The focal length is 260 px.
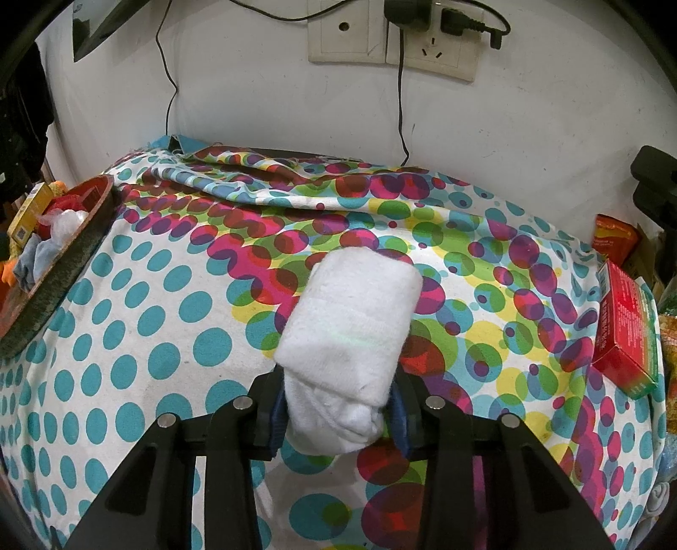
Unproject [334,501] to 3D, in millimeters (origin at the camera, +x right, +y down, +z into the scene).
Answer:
(-1, 94, 86)

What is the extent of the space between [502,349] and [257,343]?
0.470 feet

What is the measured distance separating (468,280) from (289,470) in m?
0.16

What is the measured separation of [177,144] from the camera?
0.959 feet

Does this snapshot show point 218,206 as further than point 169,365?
Yes

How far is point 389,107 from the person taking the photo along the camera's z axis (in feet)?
0.72

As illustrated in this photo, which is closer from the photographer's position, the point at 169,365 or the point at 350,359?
the point at 350,359

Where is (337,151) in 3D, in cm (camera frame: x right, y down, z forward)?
(-0.1, -16.3, 28.4)

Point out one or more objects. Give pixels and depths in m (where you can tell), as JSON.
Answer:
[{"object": "rolled white cloth", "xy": [351, 322], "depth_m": 0.084}, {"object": "red carton", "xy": [626, 330]}, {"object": "basin", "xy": [64, 275]}, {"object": "dotted bedspread", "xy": [148, 339], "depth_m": 0.134}]

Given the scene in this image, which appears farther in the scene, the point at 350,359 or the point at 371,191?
the point at 371,191

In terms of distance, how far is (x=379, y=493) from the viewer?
0.09 meters

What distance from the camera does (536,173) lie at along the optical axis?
19.3 cm

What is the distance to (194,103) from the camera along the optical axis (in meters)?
0.29

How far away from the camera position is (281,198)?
0.648 ft

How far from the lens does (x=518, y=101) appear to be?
0.15 metres

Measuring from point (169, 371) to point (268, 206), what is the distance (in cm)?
15.8

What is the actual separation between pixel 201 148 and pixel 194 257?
0.23 metres

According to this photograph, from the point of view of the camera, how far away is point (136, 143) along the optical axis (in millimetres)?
404
